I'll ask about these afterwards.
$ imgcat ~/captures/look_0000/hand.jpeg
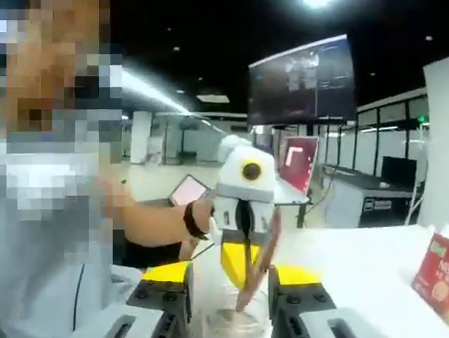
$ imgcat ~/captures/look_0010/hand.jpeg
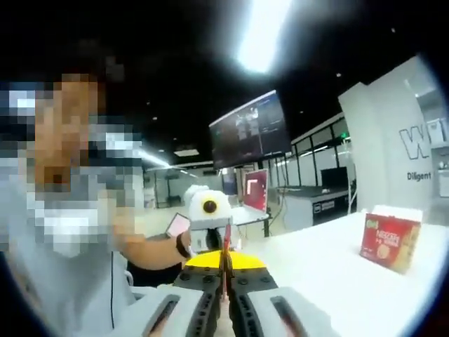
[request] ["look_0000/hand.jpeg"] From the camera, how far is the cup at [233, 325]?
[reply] I'd say 0.9 feet.
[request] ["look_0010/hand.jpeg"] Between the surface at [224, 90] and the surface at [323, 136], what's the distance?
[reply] Best guess: 9.9 feet.
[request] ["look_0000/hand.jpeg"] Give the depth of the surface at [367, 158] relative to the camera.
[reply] Depth: 12.2 feet.
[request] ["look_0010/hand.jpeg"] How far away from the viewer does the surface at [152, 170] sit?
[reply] Approximately 14.6 feet.
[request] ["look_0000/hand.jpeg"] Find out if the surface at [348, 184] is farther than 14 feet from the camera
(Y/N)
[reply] N
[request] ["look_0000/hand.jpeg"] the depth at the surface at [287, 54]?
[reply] Around 2.4 feet.
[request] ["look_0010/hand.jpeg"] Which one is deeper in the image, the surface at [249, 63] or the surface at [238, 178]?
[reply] Looks like the surface at [238, 178].
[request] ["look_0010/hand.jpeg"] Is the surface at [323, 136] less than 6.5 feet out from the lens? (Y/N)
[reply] N
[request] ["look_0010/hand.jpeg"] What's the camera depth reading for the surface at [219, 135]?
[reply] Looks like 3.3 feet.
